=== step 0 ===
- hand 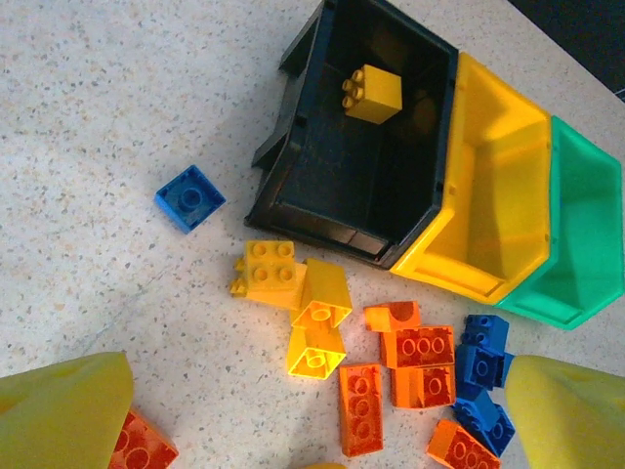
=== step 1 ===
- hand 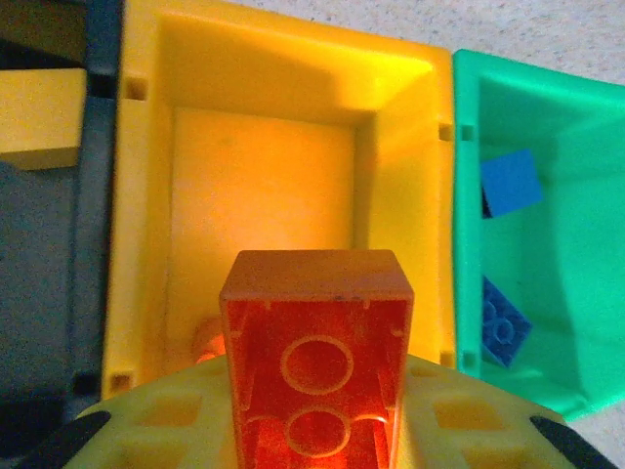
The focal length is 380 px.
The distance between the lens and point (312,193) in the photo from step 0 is 307mm.
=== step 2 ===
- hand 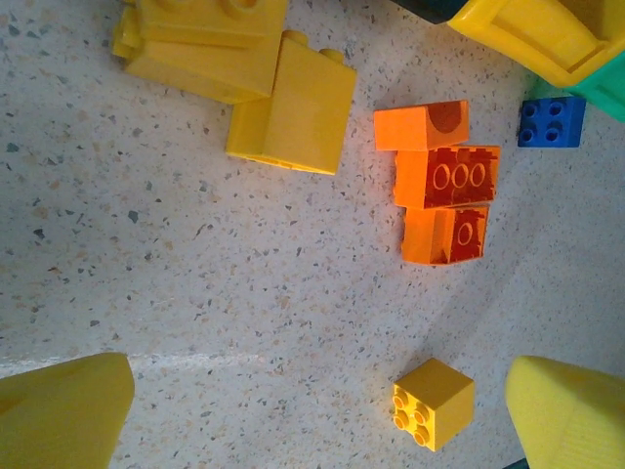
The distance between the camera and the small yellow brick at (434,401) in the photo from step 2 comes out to 222mm.
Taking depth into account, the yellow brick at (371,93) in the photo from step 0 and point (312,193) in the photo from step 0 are 96mm apart.
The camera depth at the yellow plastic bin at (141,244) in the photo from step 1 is 115mm.
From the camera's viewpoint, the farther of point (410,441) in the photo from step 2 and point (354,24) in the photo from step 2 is point (410,441) in the photo from step 2.
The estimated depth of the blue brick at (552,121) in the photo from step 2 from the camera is 246mm.
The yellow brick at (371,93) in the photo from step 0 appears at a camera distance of 311mm.
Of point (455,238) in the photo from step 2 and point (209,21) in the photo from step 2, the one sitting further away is point (455,238) in the photo from step 2.
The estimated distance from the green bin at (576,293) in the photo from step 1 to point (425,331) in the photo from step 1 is 123mm.
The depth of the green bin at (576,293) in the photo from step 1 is 213mm.
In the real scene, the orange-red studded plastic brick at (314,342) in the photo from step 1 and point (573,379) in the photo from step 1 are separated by 212mm, point to point.
